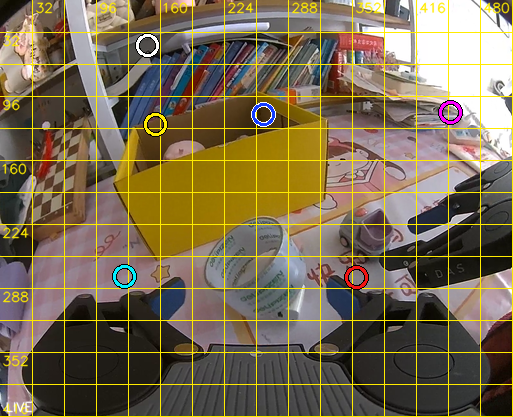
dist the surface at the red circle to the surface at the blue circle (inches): 12.6
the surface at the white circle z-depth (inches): 20.8
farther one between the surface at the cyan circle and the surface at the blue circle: surface at the blue circle
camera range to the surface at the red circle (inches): 9.0
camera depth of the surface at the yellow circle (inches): 14.3
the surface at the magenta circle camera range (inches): 17.5
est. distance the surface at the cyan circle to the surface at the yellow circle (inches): 10.1
